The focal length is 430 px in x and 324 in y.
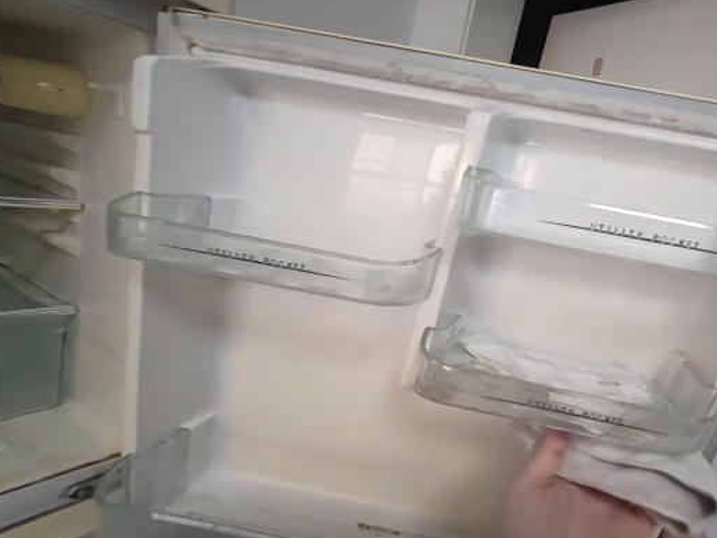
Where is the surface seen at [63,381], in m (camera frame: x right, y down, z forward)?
(-0.324, 0.179, 0.672)

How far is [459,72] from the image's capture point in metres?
0.287

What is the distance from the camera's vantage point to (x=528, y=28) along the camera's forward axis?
129.2 cm

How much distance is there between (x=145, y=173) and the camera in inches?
13.62

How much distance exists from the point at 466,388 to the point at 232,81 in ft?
1.100

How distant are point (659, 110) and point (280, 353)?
402 mm

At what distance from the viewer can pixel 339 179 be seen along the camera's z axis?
37.7 centimetres

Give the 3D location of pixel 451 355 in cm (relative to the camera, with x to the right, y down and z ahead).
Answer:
(6.4, 8.2, 30.2)

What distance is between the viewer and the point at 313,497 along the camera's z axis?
0.446 m

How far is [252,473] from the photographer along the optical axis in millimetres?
479

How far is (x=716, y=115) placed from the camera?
219mm

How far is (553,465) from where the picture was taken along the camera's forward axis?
238 millimetres

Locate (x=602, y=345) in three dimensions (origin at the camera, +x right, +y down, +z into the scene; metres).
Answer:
(0.190, 0.084, 0.307)

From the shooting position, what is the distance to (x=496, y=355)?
1.042 ft
